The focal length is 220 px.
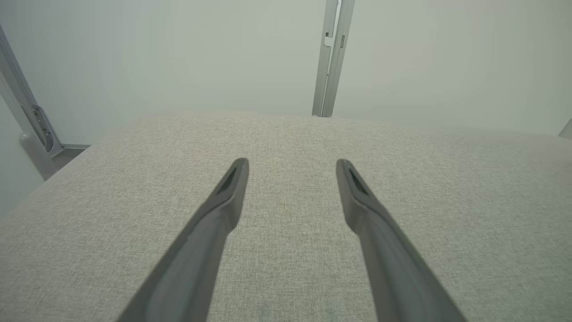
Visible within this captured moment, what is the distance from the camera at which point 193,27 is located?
628 millimetres

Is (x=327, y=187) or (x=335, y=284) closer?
(x=335, y=284)

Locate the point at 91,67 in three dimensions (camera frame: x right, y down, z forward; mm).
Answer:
(-644, -284, 687)

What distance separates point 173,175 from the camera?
27.2 centimetres

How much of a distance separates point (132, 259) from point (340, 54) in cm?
69.6

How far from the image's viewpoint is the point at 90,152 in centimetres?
32.6

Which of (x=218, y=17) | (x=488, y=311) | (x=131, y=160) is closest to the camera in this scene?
(x=488, y=311)

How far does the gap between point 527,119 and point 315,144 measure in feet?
3.213

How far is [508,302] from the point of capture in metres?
0.170

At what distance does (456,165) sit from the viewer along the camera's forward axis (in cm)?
32.1

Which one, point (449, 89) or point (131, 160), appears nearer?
point (131, 160)

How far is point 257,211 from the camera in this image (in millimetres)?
230

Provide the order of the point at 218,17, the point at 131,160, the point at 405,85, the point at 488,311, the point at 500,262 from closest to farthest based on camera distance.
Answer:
1. the point at 488,311
2. the point at 500,262
3. the point at 131,160
4. the point at 218,17
5. the point at 405,85

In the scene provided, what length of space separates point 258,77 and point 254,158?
478 millimetres

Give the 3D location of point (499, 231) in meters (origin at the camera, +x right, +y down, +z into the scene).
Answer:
(0.231, 0.085, 0.224)

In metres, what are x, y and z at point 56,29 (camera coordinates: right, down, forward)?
(-0.715, -0.382, 0.621)

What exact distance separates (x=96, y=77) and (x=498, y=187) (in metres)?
1.065

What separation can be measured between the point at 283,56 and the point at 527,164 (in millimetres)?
618

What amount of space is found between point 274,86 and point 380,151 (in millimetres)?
483

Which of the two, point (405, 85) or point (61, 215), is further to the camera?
point (405, 85)

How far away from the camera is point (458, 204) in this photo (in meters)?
0.253

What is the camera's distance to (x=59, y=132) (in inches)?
31.94

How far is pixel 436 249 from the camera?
205mm
